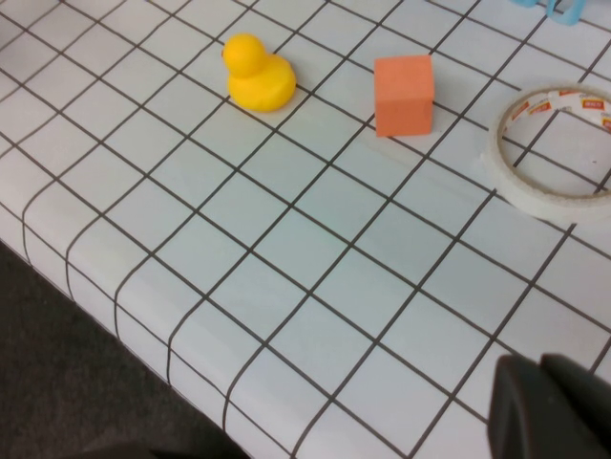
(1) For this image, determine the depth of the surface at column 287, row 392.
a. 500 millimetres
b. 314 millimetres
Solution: b
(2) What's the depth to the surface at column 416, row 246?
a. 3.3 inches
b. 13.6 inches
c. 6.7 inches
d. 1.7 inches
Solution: b
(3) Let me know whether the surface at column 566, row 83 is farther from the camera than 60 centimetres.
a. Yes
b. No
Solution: b
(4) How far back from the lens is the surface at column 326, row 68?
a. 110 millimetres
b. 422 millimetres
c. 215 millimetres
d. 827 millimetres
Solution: b
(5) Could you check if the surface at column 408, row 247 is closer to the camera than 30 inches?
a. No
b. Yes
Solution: b
